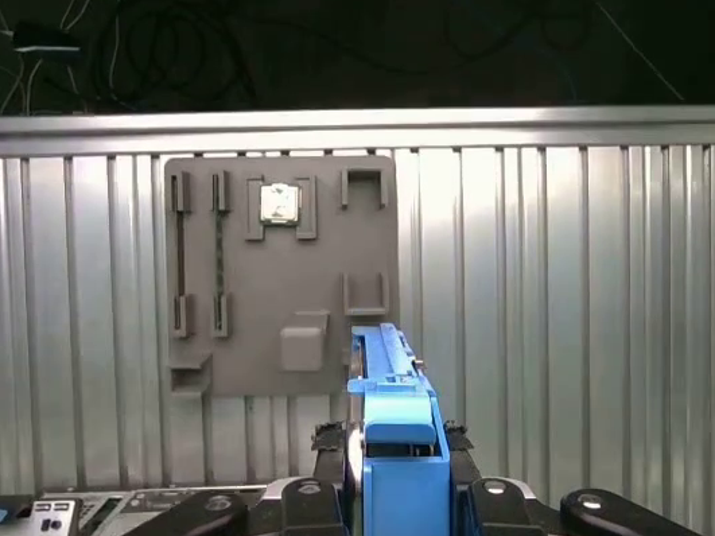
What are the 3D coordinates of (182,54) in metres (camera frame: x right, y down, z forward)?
(-0.424, -0.517, 1.273)

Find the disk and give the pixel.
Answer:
(389, 375)

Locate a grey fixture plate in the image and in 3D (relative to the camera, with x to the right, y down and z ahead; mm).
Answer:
(276,274), at (-73, 5, 485)

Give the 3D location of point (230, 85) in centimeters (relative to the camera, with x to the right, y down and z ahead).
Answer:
(-30.6, -44.2, 127.8)

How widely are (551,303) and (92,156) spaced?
0.445m

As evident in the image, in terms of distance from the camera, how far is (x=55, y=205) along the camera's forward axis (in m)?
0.484

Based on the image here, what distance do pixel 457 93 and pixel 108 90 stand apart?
0.851m

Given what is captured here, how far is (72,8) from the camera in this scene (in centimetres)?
127.3

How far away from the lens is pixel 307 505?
10.3 centimetres

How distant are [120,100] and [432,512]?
1380mm

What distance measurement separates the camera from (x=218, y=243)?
47.3 centimetres

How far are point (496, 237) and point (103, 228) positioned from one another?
1.187 ft

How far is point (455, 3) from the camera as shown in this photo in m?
1.272

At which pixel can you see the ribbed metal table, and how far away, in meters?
[579, 302], 0.498 meters

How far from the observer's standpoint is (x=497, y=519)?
100 millimetres

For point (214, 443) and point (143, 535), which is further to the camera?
point (214, 443)

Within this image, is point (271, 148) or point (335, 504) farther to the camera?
point (271, 148)

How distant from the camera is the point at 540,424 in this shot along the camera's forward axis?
1.655ft

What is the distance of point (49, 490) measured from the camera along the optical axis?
50.0cm
